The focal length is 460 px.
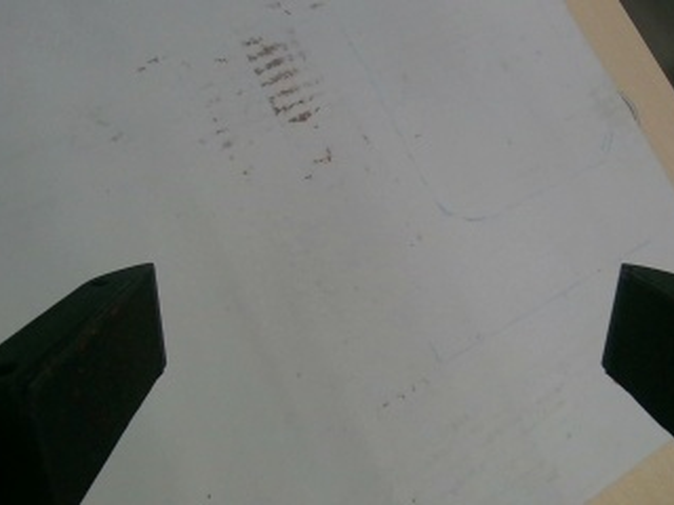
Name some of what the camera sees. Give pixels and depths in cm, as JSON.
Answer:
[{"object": "bare sheet", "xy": [314, 261], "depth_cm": 29.5}]

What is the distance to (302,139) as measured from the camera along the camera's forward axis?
31.2cm

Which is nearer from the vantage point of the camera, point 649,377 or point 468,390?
point 649,377

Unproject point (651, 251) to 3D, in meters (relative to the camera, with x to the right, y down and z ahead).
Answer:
(0.245, -0.001, 0.354)

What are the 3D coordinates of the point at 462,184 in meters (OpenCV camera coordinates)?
(0.091, -0.050, 0.331)

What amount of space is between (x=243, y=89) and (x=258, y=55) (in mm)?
29

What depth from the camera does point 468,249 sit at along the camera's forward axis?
0.32 meters

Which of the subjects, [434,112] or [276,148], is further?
[434,112]

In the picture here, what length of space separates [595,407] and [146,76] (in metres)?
0.38

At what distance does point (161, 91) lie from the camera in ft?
0.98

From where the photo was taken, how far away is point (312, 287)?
0.955 ft

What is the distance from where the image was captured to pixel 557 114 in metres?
0.36

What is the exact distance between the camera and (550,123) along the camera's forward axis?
0.36 meters

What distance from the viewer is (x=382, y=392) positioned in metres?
0.28

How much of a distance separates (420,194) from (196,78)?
171mm

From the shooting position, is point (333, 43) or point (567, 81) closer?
point (333, 43)

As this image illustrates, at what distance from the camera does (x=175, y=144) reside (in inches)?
11.58

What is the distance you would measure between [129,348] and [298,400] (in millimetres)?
207
